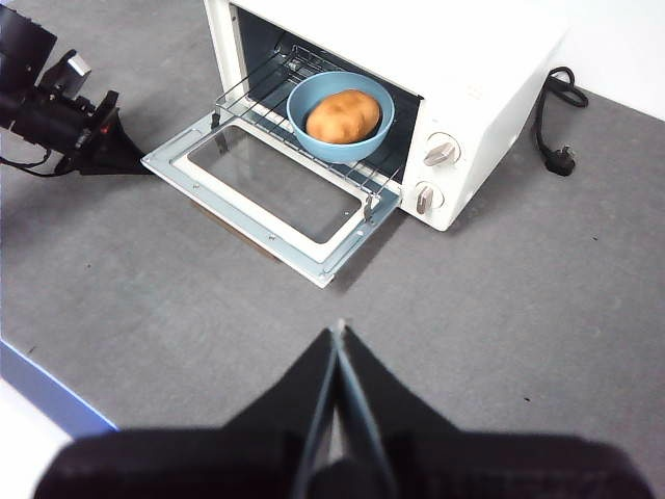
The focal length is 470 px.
> Estimate the orange-brown potato's real width, not how big it looks in the image. In centimeters, please.
7.9cm
> Do you know how wide the blue bowl is? In centimeters, please.
11.9cm
